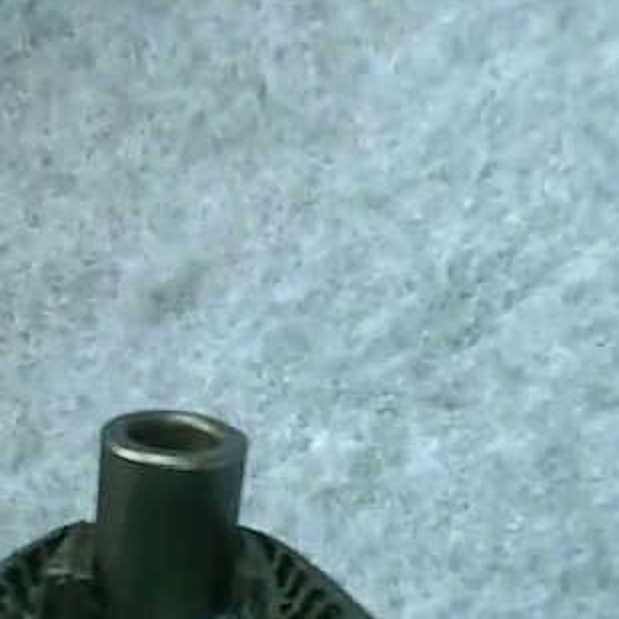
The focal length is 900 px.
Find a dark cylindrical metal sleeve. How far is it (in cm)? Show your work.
Position in the image: (173, 467)
Opposite edges: (97, 556), (235, 563)
Size in the image = sqrt((235 - 97)^2 + (563 - 556)^2) = 138 px
Physical size ≈ 1.7 cm
Depth = focal length * physical size / size in the image = 900 * 1.7 / 138 = 11.1 cm
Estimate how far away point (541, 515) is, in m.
0.141
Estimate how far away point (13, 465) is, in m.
0.179
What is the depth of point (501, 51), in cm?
15.5
